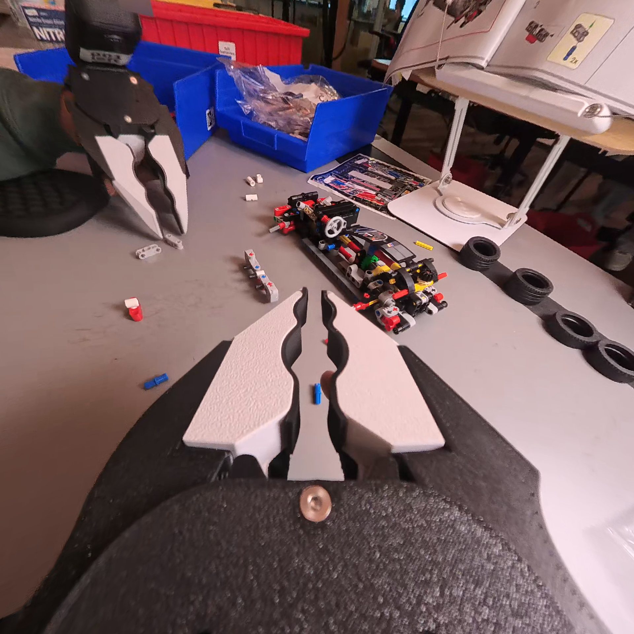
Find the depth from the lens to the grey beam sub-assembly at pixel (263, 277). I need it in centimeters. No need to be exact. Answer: 27 cm
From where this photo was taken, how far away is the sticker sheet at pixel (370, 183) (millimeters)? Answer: 477 mm
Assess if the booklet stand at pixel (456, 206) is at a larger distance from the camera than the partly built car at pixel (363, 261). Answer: yes
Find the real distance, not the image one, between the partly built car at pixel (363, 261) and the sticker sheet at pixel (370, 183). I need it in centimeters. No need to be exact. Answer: 27 cm
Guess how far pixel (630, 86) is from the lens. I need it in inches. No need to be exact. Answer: 9 in
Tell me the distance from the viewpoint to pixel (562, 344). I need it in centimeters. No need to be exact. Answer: 28 cm
